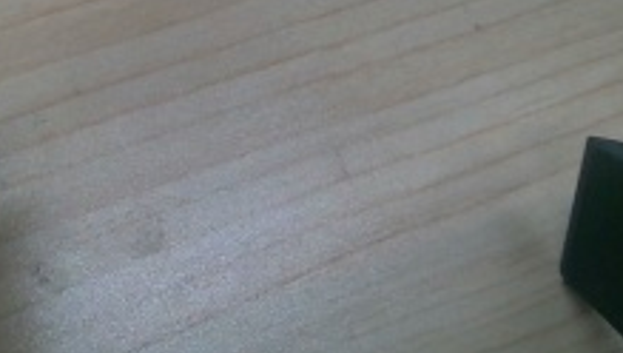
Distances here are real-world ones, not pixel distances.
<question>Tell me the distance between the spot at pixel (516,138) and the spot at pixel (112,175). A rough figure will do.</question>
<answer>They're about 7 cm apart.</answer>
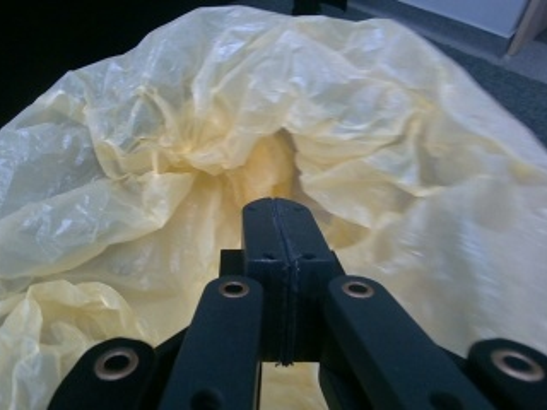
<question>Tell me the distance between the spot at pixel (359,284) and the spot at pixel (527,38). A rough figure will do.</question>
<answer>They're about 184 cm apart.</answer>
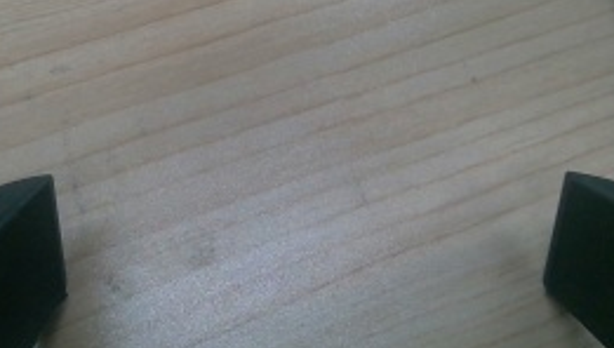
<question>Tell me the distance between the spot at pixel (450,3) and the spot at pixel (257,186). A rough figure will do.</question>
<answer>They're about 7 cm apart.</answer>
